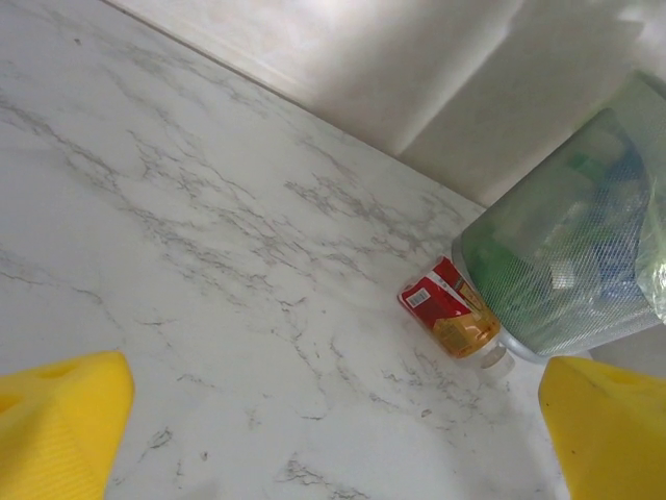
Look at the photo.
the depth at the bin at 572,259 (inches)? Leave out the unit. 16.7
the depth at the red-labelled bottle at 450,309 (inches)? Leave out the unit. 15.5
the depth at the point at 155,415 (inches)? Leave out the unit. 9.1
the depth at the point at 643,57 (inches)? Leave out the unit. 21.9
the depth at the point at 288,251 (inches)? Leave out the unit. 14.8
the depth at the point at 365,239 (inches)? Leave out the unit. 18.1
